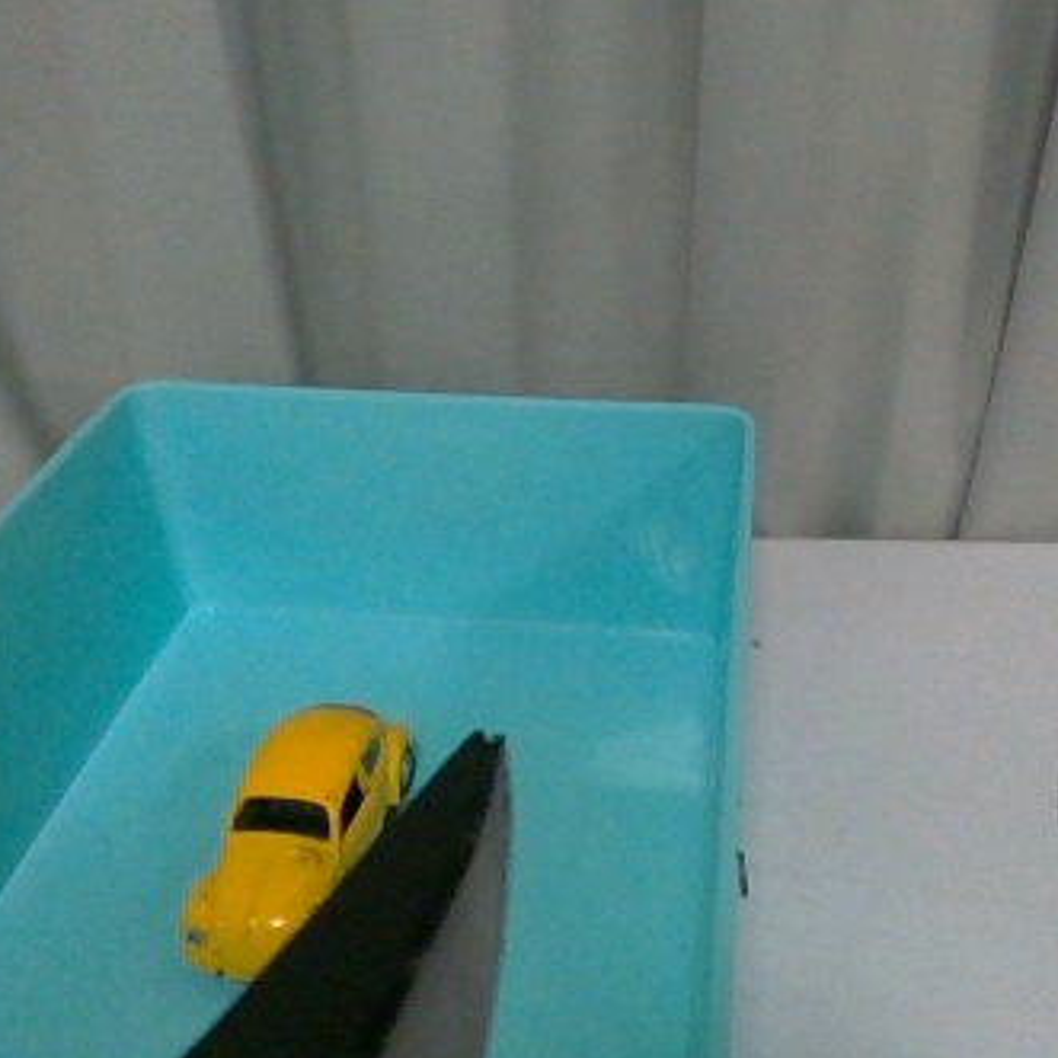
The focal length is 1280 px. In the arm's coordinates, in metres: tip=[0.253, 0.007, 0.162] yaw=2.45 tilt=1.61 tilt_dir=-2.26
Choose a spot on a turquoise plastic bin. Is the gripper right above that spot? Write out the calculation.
Turquoise plastic bin: at (682, 529)
Where the gripper would land: below the image
Error right in the image ≈ 0.007 m
Error up in the image ≈ 0.343 m
Image right, in the arm's axes = (cos(yaw), sin(yaw)) = (cos(2.45), sin(2.45)) = (-0.770, 0.638)
Image up, in the arm's axes = (-sin(yaw), cos(yaw)) = (-0.638, -0.770)
Move = error right · image right + error up · image up = 0.007 · (-0.770, 0.638) + 0.343 · (-0.638, -0.770) = (-0.224, -0.260) m
Target = tip + move = (0.253, 0.007) + (-0.224, -0.260) = (0.029, -0.253) m
Length of the move = √((-0.224)² + (-0.260)²) = 0.343 m
Lined up (within 0.02 m)? 0.343 ≥ 0.02, so no
